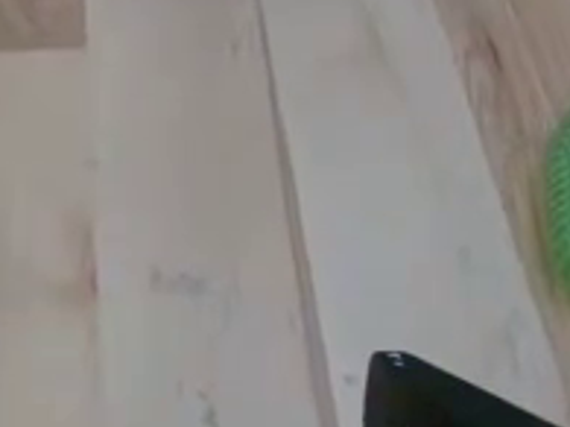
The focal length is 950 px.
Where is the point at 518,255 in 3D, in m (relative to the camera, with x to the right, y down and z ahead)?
(0.047, 0.009, 0.210)

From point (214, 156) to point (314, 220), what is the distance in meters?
0.03

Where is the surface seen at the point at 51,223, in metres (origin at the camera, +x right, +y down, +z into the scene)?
(-0.050, 0.002, 0.197)

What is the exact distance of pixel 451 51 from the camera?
24.1cm

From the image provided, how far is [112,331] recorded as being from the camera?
0.608ft

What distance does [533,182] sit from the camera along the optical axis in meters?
0.22

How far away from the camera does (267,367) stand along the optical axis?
0.613 feet

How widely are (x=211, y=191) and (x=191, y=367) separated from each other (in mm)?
42

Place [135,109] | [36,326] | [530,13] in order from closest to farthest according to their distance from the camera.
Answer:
[36,326], [135,109], [530,13]

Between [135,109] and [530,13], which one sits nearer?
[135,109]

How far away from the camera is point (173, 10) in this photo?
0.24m

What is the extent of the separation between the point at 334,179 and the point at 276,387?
52mm

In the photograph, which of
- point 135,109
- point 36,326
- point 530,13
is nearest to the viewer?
point 36,326

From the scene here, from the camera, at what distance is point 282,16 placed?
0.791 ft

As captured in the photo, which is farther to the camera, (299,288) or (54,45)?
(54,45)

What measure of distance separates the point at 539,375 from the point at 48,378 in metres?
0.09

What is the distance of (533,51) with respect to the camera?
9.63 inches

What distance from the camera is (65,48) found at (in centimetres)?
22.5

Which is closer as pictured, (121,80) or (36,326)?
(36,326)

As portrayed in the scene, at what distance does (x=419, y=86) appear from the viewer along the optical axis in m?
0.23

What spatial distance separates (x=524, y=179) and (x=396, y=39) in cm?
4.7

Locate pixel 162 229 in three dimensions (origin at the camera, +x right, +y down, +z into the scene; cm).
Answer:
(-2.6, 0.3, 20.0)

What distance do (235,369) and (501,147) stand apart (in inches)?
3.27
